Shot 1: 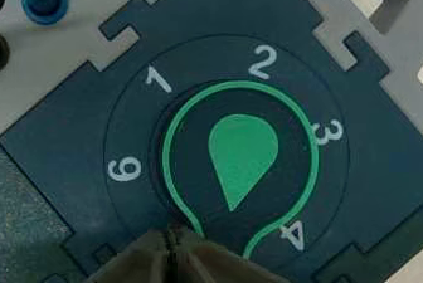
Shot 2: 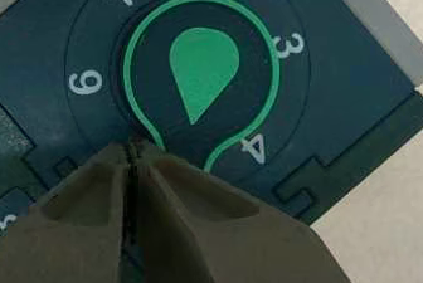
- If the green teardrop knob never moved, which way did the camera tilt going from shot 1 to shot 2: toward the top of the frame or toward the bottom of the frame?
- Toward the bottom of the frame
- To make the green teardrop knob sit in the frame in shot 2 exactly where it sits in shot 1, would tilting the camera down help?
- No
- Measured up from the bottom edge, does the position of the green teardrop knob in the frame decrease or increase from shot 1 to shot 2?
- Increase
